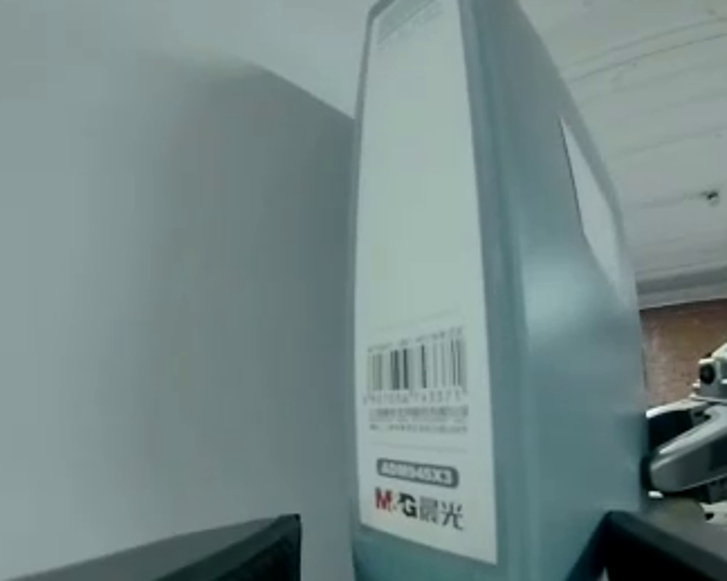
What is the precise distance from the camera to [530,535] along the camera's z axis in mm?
55

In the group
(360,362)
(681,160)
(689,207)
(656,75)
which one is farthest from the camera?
(689,207)

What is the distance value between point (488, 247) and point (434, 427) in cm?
4.6

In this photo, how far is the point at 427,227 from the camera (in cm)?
9.4

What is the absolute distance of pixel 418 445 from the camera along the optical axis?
80 millimetres

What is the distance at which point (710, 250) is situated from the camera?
8.641 feet

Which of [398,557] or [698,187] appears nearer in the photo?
[398,557]

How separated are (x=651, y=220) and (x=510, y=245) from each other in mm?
3609

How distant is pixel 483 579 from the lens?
0.183ft

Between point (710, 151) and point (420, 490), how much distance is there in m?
2.885

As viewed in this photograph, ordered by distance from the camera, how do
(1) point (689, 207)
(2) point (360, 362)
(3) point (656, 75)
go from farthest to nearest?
(1) point (689, 207) > (3) point (656, 75) > (2) point (360, 362)

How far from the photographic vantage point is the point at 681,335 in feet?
11.164

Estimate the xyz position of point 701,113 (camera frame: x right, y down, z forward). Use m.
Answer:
(1.858, -1.182, 1.294)

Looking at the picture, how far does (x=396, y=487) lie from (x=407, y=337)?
42mm

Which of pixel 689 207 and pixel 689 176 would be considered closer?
pixel 689 176

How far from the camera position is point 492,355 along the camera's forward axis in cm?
7.0

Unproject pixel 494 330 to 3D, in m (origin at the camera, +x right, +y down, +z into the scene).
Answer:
(0.029, 0.009, 0.071)

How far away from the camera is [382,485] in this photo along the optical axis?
86 mm

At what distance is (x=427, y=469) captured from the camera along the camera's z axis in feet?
0.248

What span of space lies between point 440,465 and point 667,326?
18.282 feet

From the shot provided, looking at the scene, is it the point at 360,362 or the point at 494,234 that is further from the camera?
the point at 360,362

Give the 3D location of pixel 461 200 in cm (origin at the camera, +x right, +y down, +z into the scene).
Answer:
(2.5, -2.4, 8.7)

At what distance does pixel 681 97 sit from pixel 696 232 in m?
2.020
